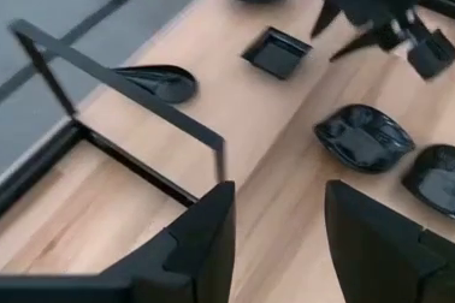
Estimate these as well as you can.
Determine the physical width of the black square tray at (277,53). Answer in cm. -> 5.7
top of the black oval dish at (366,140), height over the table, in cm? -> 3.1
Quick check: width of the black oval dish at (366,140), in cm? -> 8.5
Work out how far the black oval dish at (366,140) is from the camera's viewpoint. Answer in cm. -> 42.5
